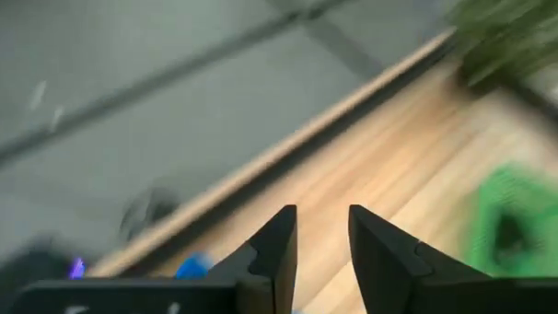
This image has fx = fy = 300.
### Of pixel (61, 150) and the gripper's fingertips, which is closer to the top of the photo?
pixel (61, 150)

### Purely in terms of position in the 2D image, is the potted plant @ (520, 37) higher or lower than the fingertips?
higher

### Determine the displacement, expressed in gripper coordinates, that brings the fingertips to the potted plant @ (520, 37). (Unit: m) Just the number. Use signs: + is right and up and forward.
0.268, 0.084, 0.307

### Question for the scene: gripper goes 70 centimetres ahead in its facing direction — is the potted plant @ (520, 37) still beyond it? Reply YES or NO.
NO

